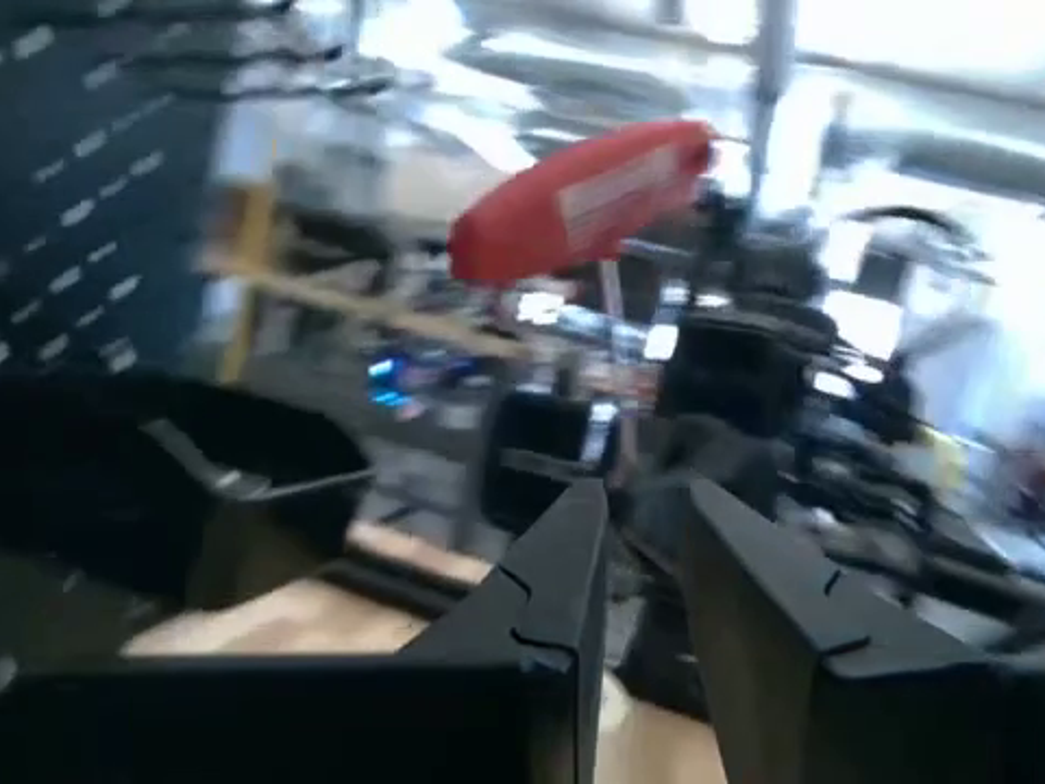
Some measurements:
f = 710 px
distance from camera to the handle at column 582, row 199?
159 mm

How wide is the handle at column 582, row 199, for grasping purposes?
26 mm

